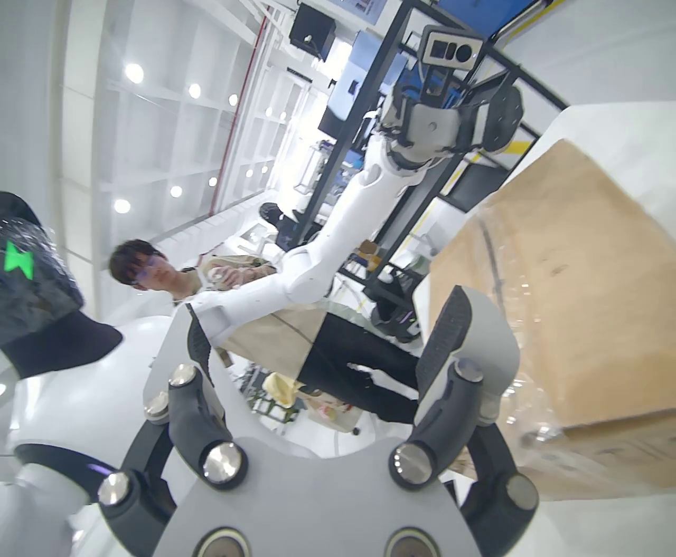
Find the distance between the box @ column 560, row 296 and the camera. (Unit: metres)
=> 0.201
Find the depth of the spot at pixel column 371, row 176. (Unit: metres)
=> 0.434
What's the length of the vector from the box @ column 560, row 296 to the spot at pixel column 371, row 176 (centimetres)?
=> 32.0
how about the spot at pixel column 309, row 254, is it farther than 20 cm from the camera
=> yep
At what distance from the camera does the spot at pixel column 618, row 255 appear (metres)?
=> 0.172
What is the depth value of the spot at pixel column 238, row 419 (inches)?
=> 17.2
